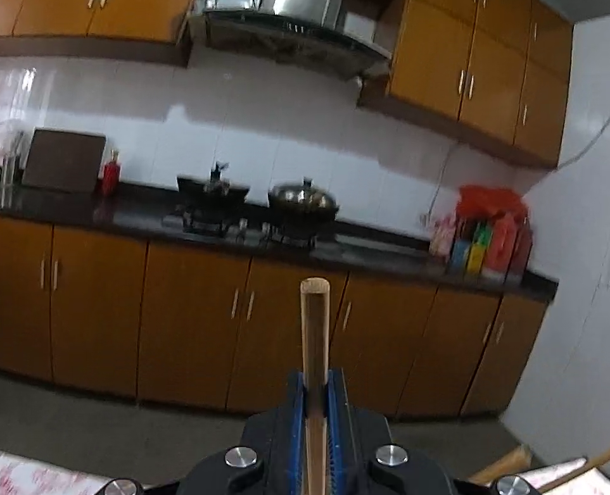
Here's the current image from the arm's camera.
The camera's distance to the spot at [61, 66] comes out to 1.59 m.
The distance of the spot at [45, 66] from the spot at [424, 312] is about 2.26 m.
Straight-line distance, the spot at [88, 354] to the spot at [512, 219]: 2.11 m.
The real-world distance between the spot at [89, 126] and the spot at [61, 66] is approximately 0.40 m.
The spot at [88, 354] is at a depth of 1.34 m.
By my estimate, the spot at [64, 145] is 1.62 m from the camera.
